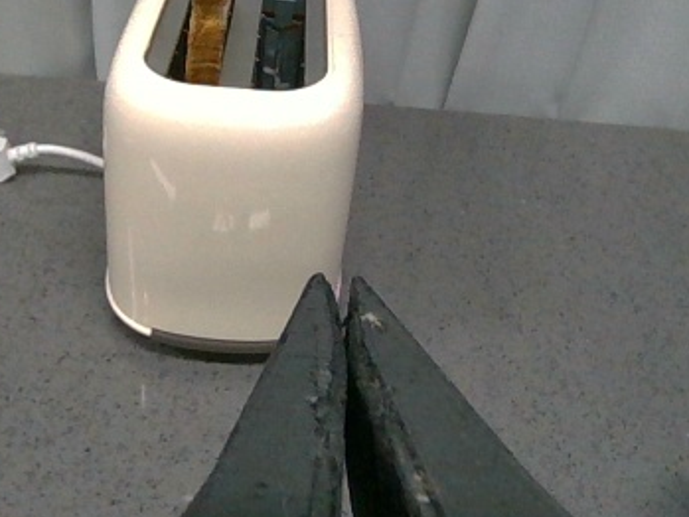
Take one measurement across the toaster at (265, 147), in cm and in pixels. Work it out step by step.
True size ≈ 12.1 cm
Edge pixels: (104, 141), (356, 151)
Size in the image = √((356 - 104)² + (151 - 141)²) = 252 px
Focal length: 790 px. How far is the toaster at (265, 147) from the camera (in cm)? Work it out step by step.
Distance = focal length · true size / size in the image = 790 · 12.1 / 252 = 37.9 cm
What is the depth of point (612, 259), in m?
0.529
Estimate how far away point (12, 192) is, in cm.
55.3
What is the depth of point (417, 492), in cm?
6.6
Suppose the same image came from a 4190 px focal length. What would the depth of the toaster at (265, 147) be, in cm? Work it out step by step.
Distance = focal length · true size / size in the image = 4190 · 12.1 / 252 = 201.2 cm
